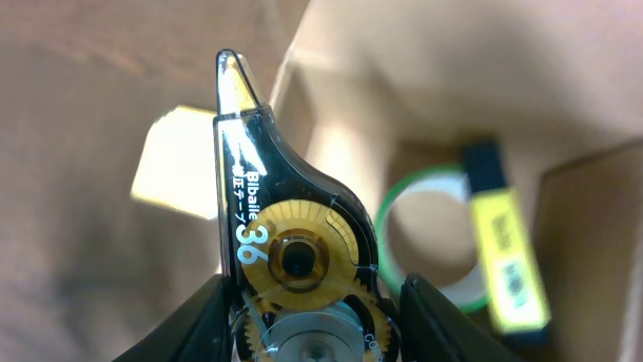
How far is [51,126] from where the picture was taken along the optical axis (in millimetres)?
320

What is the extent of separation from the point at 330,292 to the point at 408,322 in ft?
0.060

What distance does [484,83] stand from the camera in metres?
0.178

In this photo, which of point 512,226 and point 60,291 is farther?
point 60,291

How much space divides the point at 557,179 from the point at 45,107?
0.447 meters

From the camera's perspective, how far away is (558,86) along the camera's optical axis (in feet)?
0.570

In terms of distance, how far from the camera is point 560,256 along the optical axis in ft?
0.681

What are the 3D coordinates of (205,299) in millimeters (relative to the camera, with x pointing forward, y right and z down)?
(75, -26, 26)

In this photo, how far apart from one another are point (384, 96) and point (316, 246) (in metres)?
0.148

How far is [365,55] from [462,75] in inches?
2.05

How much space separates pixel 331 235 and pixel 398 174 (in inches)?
7.95

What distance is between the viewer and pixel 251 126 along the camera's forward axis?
0.079 meters

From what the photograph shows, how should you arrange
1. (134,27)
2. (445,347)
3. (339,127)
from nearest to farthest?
(445,347) < (339,127) < (134,27)

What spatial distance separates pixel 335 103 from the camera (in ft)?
0.784

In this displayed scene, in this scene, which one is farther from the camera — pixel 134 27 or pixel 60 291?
pixel 134 27

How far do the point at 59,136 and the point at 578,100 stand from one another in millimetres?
406

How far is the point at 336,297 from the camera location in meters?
0.080

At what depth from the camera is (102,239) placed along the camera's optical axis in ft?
0.967

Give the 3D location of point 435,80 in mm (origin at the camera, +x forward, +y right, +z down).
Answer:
(182, 60, -53)

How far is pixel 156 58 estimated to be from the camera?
1.048 ft

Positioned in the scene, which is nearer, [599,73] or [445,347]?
[445,347]

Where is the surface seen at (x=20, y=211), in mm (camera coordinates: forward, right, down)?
(309, -280, 29)

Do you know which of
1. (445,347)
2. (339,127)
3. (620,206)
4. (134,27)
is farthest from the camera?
(134,27)
